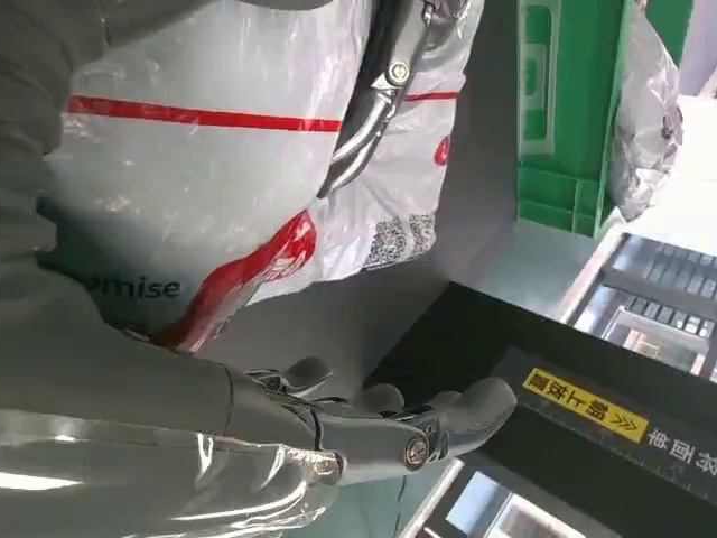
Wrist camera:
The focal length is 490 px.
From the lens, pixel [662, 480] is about 28.4 cm away.
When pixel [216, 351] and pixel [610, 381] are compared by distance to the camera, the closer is pixel [216, 351].
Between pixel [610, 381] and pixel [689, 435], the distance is 5.8 cm.
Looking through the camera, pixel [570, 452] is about 31.2 cm away.
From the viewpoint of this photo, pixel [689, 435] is 29.6 cm away.
